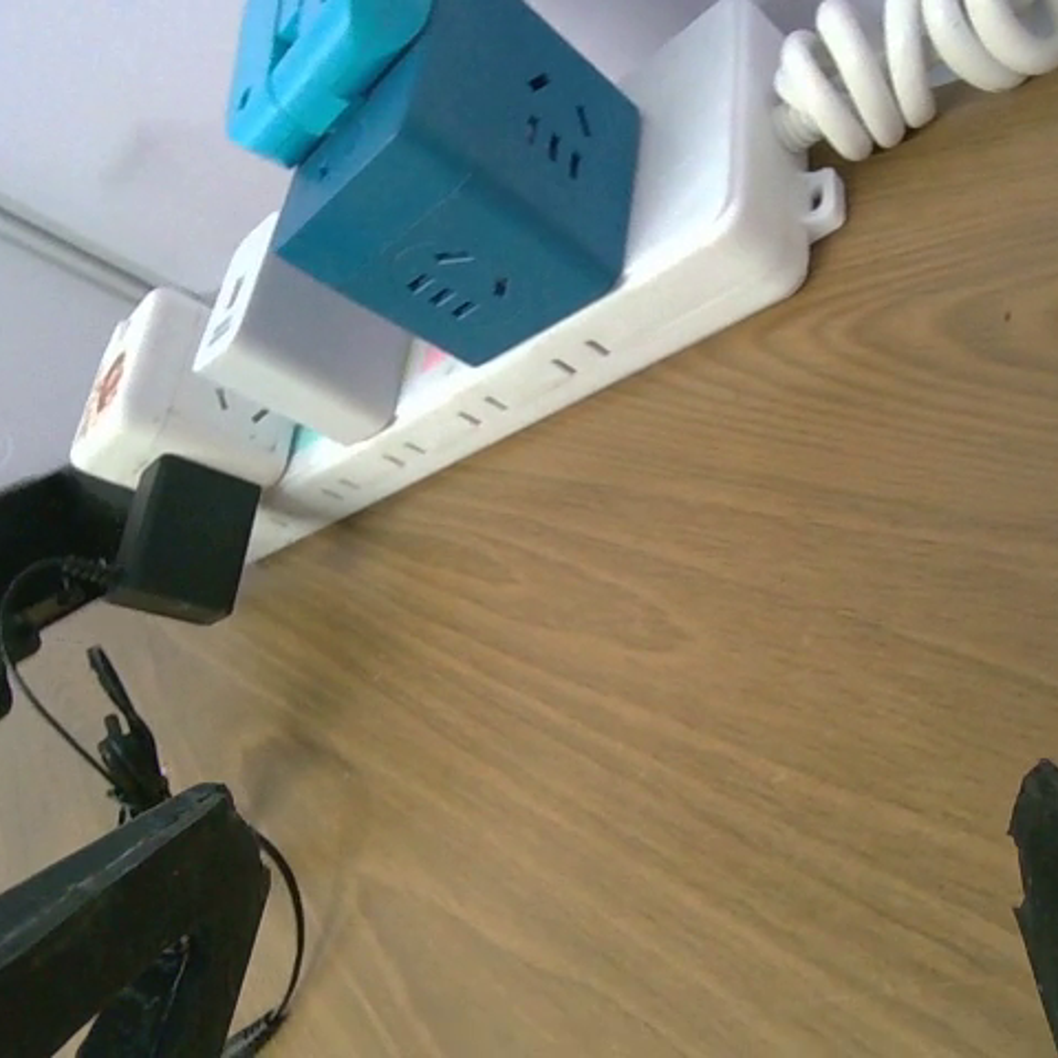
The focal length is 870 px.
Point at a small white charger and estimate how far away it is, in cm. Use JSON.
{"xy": [285, 340], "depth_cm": 23.9}
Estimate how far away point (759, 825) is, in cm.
15.6
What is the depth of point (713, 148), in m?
0.19
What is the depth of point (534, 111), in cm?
18.5
